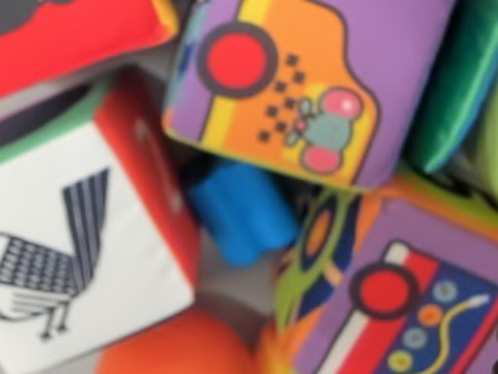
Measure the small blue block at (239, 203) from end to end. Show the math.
Actual size ≈ 4.2 cm
Endpoints: (216, 164), (267, 250)
Size in pixels = sqrt((267 - 216)^2 + (250 - 164)^2) = 100 px
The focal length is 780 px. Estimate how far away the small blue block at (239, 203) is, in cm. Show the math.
Depth = focal length * actual size / size in pixels = 780 * 4.2 / 100 = 32.8 cm
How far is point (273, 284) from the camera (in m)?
0.34
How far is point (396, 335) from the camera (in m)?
0.28
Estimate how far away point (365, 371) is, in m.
0.28
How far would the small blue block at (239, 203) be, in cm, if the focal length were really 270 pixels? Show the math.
Depth = focal length * actual size / size in pixels = 270 * 4.2 / 100 = 11.3 cm
